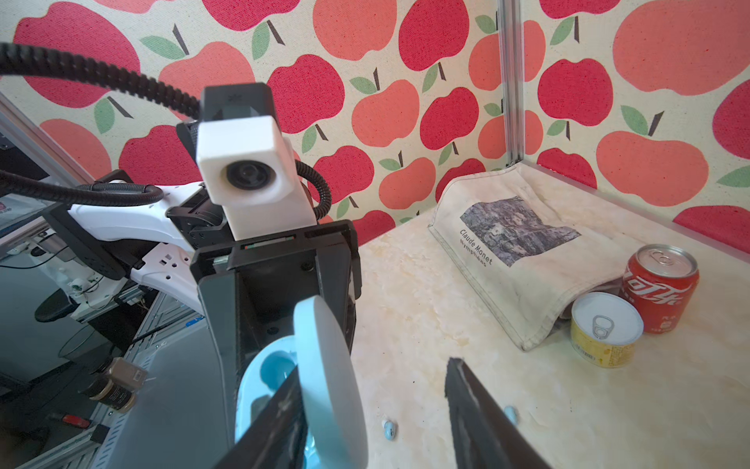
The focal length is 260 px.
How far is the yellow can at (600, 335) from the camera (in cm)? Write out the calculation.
True size ≈ 9.3 cm
Endpoints: (590, 361), (616, 296)
Size in the image = √((616 − 590)² + (361 − 296)²) = 70 px
Depth = focal length × true size / size in the image = 260 × 9.3 / 70 = 34.5 cm
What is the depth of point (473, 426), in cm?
7.4
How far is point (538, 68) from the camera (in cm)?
65.4
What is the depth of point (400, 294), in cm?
58.8
